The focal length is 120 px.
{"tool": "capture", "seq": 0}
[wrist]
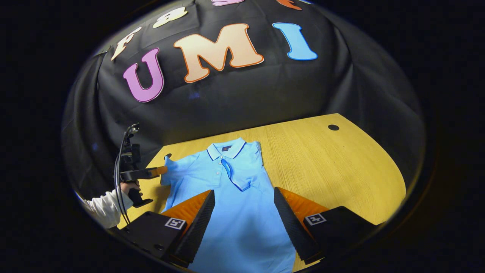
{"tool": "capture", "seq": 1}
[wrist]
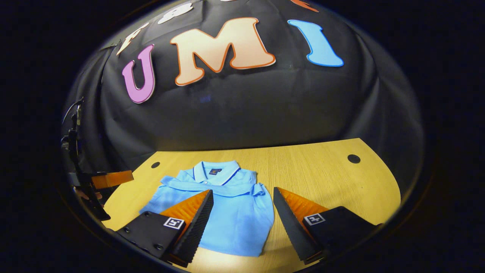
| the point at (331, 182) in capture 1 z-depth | 239 mm |
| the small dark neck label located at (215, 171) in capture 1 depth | 379 mm |
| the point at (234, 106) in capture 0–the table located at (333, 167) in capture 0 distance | 470 mm |
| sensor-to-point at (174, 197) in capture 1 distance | 271 mm |
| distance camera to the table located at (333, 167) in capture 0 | 277 mm |
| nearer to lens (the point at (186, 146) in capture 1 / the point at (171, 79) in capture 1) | the point at (171, 79) in capture 1 |
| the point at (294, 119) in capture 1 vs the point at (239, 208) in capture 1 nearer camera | the point at (239, 208) in capture 1 |
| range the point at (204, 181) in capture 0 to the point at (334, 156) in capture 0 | 425 mm |
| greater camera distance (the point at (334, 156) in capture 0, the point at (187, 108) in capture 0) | the point at (187, 108) in capture 0 |
